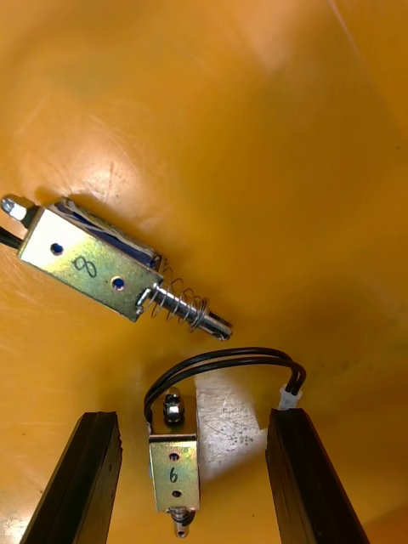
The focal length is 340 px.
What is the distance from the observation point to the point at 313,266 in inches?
3.57

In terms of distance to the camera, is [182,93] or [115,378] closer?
[182,93]

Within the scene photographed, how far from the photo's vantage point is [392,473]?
4.46 inches

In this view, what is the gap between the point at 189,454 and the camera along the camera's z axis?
9.2cm

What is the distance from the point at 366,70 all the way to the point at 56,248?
0.081 meters

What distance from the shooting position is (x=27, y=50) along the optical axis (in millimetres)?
75

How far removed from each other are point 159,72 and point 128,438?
0.107 m

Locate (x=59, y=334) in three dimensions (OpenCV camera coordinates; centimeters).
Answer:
(-4.0, 2.1, 9.7)

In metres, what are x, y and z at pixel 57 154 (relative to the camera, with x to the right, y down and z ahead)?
(-0.034, -0.027, 0.082)

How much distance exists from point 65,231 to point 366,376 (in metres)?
0.095

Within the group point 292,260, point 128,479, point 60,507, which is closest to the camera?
point 60,507

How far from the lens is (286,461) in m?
0.080

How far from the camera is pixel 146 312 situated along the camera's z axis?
3.72 inches

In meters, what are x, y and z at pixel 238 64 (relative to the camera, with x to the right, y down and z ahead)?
(0.010, -0.046, 0.076)

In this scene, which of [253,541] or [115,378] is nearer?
[115,378]

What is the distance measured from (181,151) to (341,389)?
0.085 meters

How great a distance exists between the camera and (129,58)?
7.6 cm

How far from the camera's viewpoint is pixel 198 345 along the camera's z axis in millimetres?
98

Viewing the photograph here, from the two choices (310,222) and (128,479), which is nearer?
(310,222)

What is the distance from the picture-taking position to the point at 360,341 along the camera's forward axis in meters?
0.098

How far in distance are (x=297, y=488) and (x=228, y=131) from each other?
83 millimetres

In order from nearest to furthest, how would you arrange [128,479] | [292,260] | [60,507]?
1. [60,507]
2. [292,260]
3. [128,479]

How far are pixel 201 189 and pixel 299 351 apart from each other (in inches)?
2.18
